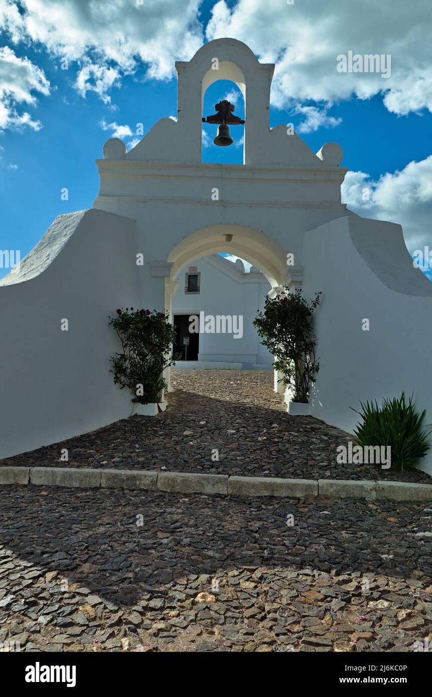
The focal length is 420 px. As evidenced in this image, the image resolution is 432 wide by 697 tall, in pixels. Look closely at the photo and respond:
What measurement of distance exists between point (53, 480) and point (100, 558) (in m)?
2.02

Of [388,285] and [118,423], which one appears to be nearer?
[388,285]

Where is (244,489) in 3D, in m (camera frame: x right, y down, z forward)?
(0.30, 1.50, 4.43)

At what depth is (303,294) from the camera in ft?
25.9

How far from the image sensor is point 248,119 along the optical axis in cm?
798

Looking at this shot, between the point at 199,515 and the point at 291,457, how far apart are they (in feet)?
6.11

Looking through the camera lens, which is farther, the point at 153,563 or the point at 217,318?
the point at 217,318

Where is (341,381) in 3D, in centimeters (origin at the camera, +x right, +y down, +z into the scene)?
(194, 51, 645)

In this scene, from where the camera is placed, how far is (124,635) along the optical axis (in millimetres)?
2168

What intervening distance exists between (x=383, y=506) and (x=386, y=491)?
0.26 metres

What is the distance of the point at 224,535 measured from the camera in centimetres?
337

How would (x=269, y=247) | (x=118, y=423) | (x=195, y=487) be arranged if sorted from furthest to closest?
(x=269, y=247) → (x=118, y=423) → (x=195, y=487)

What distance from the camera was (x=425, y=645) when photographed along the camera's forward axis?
6.97 feet

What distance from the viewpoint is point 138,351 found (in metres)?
7.18

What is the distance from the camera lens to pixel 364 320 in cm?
582

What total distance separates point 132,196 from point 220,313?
12.5 meters

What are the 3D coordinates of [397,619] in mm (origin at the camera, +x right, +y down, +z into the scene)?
(1008, 1509, 2316)

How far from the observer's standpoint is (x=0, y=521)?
3.61 m

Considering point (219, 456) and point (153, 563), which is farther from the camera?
point (219, 456)

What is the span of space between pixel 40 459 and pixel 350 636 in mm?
4158

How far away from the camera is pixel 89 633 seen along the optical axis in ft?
7.15

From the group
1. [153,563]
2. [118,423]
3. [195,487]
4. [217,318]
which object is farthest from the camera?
[217,318]

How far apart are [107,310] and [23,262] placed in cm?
145
